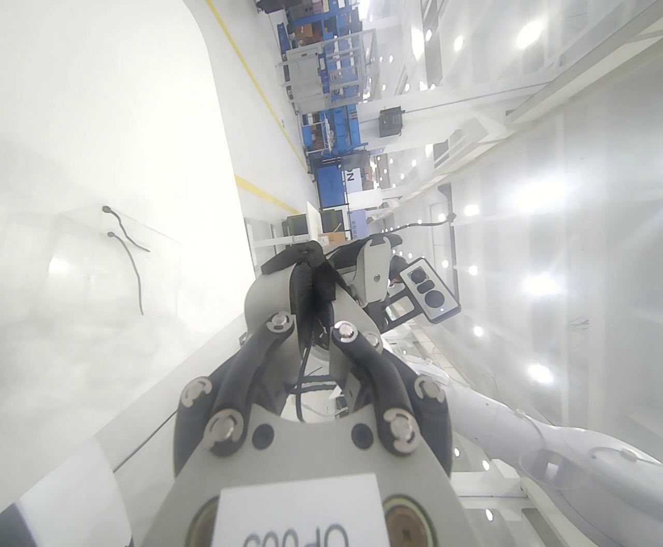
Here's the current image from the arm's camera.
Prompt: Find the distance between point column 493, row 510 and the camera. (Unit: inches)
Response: 165.0 in

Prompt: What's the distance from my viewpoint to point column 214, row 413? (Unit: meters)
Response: 0.065 m

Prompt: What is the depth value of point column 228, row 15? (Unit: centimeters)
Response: 222.0 cm

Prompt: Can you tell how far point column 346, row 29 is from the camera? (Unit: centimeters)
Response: 429.2 cm

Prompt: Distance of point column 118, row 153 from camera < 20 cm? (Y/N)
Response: N

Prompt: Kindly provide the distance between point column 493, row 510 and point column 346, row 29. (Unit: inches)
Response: 363.7 in

